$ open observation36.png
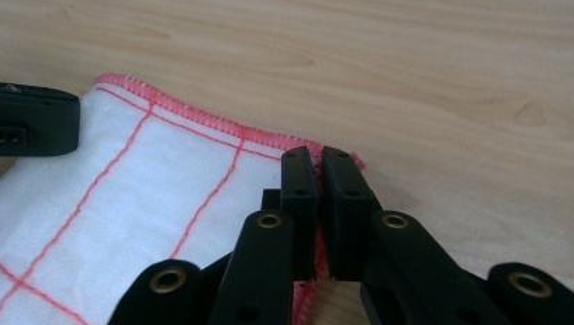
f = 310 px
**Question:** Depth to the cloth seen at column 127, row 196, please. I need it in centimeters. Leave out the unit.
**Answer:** 11.9

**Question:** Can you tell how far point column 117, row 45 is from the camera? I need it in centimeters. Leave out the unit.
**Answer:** 19.8

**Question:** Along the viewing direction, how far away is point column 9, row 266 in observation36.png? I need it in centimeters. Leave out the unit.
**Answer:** 10.2

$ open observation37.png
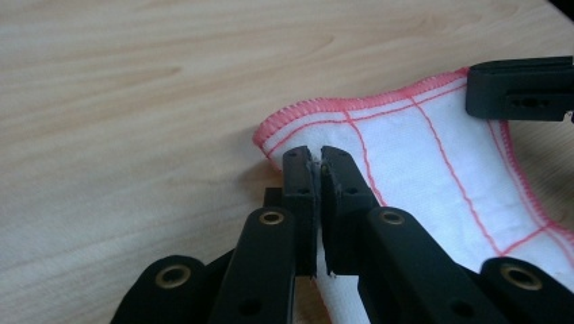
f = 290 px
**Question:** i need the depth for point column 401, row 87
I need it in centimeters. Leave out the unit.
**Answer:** 18.2

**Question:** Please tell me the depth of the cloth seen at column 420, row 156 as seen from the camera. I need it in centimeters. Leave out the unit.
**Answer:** 14.9

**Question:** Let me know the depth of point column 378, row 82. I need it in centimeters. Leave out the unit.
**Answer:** 17.9

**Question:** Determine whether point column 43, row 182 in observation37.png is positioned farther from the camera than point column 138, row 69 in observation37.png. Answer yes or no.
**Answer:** No

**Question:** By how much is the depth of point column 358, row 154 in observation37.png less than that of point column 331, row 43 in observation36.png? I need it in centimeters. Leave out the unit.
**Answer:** 4.4

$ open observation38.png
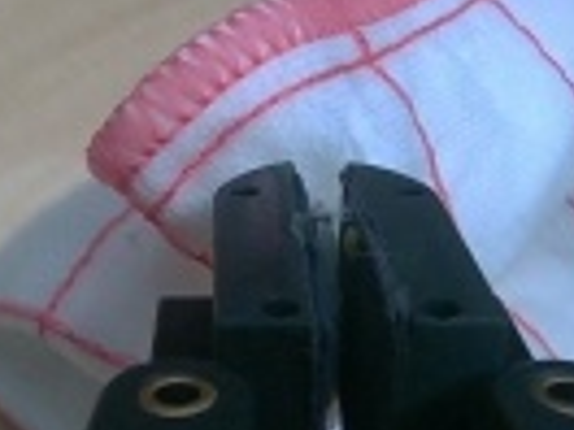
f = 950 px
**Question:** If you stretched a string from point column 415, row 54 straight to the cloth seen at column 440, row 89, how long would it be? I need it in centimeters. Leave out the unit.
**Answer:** 0.6

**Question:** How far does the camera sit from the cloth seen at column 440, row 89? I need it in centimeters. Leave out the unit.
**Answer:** 13.7

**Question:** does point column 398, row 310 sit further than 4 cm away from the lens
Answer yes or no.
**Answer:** Yes

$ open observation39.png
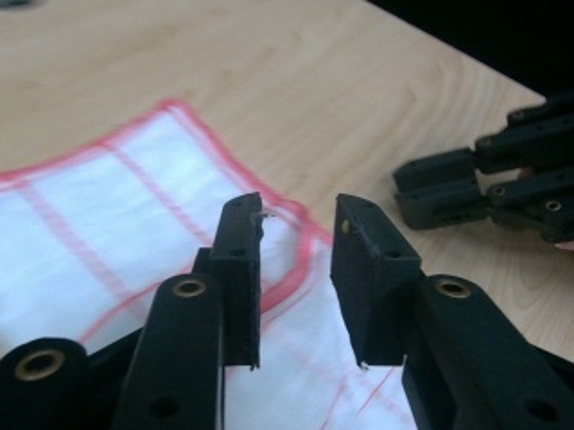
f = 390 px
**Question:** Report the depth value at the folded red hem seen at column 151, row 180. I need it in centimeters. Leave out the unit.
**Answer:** 18.9

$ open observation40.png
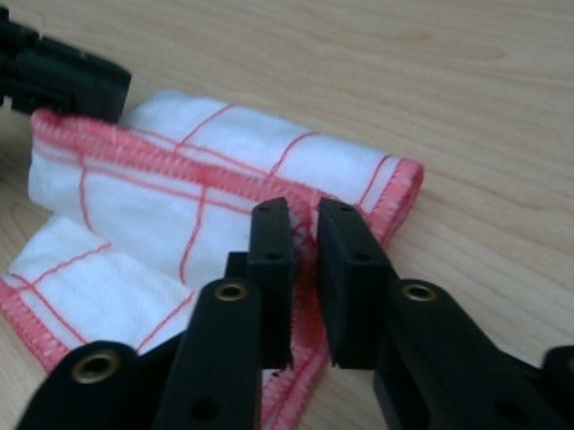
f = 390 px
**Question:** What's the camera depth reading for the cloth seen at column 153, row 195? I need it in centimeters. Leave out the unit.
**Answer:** 12.8

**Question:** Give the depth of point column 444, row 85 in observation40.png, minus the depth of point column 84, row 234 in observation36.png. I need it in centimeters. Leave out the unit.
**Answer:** 9.9

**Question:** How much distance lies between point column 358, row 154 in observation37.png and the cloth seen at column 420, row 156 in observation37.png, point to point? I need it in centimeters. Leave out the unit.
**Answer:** 4.0

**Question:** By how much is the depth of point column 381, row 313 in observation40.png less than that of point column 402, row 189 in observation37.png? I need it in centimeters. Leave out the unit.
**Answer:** 6.0

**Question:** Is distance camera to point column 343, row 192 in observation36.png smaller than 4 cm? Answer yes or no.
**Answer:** No

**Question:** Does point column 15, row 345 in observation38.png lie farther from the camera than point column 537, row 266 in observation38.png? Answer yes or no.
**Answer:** No

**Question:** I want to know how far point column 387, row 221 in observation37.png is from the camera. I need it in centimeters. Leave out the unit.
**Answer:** 7.0

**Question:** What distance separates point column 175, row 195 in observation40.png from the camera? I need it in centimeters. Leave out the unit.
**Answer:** 12.3

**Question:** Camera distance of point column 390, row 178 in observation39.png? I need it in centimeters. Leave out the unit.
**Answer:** 23.9

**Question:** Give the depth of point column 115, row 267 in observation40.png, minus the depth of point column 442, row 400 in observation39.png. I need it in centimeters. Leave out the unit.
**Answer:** 7.7

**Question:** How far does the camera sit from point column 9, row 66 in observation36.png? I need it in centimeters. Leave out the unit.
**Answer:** 20.0

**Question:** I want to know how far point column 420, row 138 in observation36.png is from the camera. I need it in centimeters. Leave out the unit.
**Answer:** 13.7

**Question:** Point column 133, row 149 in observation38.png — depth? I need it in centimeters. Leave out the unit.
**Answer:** 10.8

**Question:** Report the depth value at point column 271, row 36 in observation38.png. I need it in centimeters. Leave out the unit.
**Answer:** 11.5

